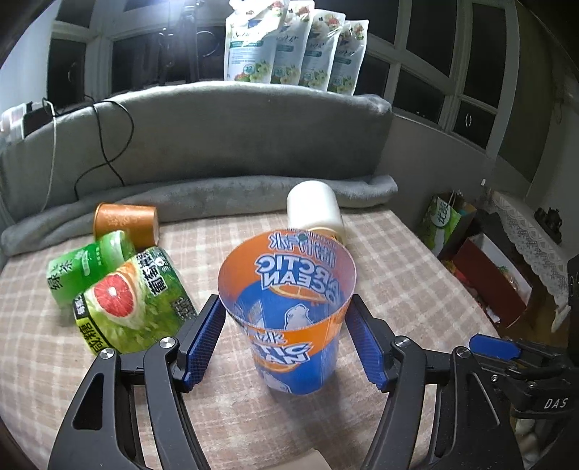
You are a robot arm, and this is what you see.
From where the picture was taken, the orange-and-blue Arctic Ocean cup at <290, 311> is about 15.2 centimeters away.
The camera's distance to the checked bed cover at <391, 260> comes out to 30.4 centimeters.
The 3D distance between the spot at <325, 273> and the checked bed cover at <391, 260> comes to 21.7 centimeters.
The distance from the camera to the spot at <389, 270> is 28.7 centimeters.
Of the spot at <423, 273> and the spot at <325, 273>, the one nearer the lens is the spot at <325, 273>.
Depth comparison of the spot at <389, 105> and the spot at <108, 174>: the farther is the spot at <389, 105>.
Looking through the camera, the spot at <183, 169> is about 31.0 centimeters away.
